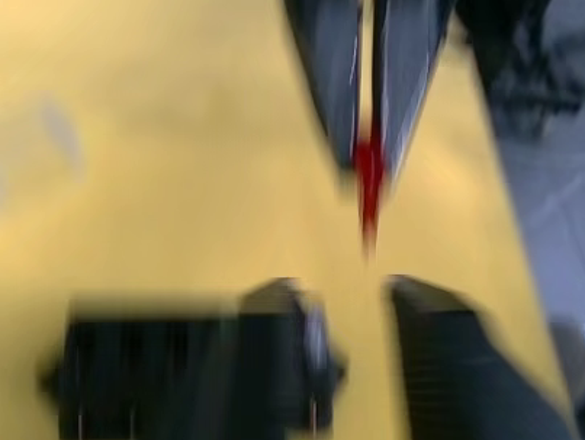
Prompt: Pixel <122, 333> closer than pixel <581, 388>?
1: Yes
2: No
Response: 1: Yes

Prompt: quick check: pixel <514, 373> or pixel <296, 2> closer to cam?
1: pixel <514, 373>
2: pixel <296, 2>
Response: 1: pixel <514, 373>

Prompt: Find which of pixel <82, 386> and pixel <324, 48> lies farther from the camera.
1: pixel <82, 386>
2: pixel <324, 48>
Response: 1: pixel <82, 386>

Prompt: Depth estimate for pixel <411, 283>, please.
1: 0.047 metres
2: 0.226 metres
3: 0.104 metres
4: 0.022 metres
Response: 3: 0.104 metres

